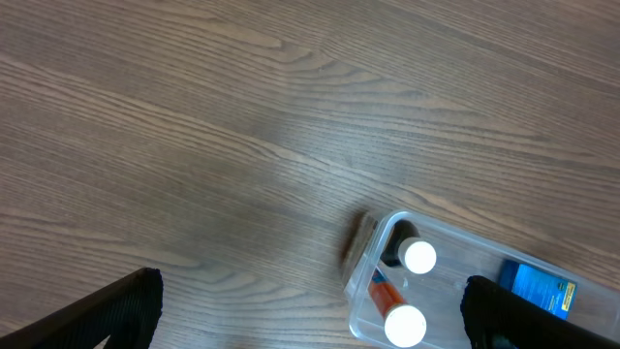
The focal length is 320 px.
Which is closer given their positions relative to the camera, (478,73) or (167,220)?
(167,220)

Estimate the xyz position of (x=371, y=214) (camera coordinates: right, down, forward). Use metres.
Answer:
(0.074, 0.049, 0.393)

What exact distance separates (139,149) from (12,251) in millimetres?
181

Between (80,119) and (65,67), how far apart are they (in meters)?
0.061

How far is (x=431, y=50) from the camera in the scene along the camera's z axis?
1.302 ft

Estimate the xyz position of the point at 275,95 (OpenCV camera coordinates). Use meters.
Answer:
(-0.043, -0.096, 0.378)

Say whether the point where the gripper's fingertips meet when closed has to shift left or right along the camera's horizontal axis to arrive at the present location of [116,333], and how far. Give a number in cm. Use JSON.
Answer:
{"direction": "left", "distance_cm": 4.8}

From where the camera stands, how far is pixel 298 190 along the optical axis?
0.383 m

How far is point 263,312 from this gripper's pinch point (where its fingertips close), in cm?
32.2

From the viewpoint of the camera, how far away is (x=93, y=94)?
0.357 meters

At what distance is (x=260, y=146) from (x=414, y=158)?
0.192 metres

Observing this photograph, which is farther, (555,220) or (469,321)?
(555,220)

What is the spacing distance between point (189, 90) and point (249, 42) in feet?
0.300

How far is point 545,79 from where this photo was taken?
1.357 ft

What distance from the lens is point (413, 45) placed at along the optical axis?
1.293 ft

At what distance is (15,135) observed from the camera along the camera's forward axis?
0.350 metres

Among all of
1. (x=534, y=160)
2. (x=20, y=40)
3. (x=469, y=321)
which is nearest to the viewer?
(x=469, y=321)

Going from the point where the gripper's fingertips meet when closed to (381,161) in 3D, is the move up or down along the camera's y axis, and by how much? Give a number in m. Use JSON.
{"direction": "up", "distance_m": 0.051}

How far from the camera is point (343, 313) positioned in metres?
0.392

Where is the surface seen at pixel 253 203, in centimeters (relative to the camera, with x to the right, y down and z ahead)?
(-7.0, 3.3, 37.8)

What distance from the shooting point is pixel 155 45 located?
36.3 centimetres

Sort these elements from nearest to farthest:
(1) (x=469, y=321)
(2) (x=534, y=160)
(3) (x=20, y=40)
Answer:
(1) (x=469, y=321), (3) (x=20, y=40), (2) (x=534, y=160)

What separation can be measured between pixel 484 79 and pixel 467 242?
8.42 inches

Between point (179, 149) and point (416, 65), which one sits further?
point (416, 65)

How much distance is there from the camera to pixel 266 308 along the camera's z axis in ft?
1.255

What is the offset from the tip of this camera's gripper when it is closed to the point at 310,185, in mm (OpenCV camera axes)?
(-1, -21, 289)

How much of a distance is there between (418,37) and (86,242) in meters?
0.469
